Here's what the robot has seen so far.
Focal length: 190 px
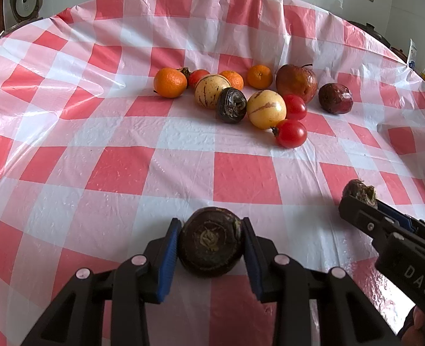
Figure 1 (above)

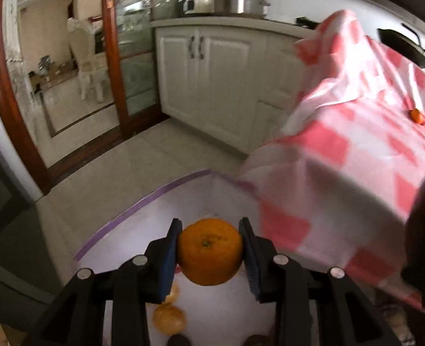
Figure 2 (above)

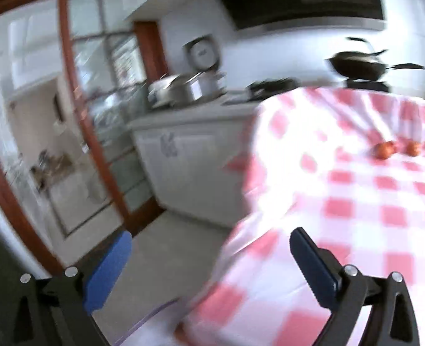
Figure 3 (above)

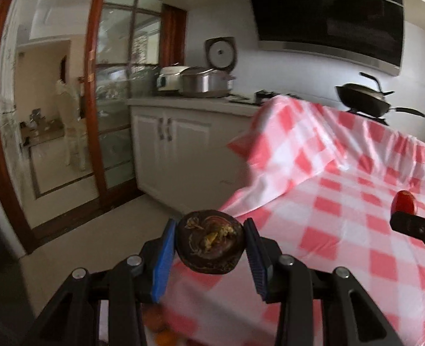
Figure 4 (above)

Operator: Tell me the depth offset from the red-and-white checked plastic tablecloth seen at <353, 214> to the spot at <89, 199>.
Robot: 112.0 centimetres
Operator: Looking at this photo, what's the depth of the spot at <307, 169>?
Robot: 40.3 centimetres
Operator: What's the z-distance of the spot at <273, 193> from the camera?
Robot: 30.7 centimetres
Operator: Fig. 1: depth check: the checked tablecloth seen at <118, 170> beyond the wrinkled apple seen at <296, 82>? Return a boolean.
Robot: false
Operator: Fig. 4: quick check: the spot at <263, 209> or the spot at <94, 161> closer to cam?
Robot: the spot at <263, 209>
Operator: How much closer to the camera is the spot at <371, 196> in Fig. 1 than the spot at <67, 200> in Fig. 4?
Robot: 122.4 centimetres
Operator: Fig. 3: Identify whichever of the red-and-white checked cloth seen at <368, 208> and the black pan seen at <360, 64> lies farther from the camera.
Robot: the black pan
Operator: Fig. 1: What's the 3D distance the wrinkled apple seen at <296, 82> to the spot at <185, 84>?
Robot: 15.8 centimetres
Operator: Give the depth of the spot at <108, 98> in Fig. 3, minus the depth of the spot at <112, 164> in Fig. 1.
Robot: 105.9 centimetres
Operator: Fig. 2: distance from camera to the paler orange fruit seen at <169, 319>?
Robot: 18.9 centimetres
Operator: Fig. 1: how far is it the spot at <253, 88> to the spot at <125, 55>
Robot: 22.6 centimetres
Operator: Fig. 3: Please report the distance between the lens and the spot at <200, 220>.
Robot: 137.2 centimetres
